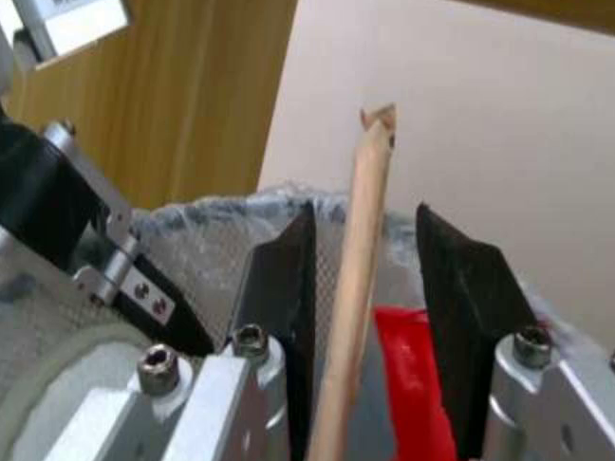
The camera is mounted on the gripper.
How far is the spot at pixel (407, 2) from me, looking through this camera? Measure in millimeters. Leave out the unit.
899
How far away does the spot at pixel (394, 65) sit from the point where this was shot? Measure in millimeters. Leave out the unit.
932
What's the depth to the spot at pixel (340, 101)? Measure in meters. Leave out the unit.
1.004
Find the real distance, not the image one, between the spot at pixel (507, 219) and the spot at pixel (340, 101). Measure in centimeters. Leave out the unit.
40.1
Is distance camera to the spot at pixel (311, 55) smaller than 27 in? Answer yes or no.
No
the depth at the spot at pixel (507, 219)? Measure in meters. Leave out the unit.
0.814
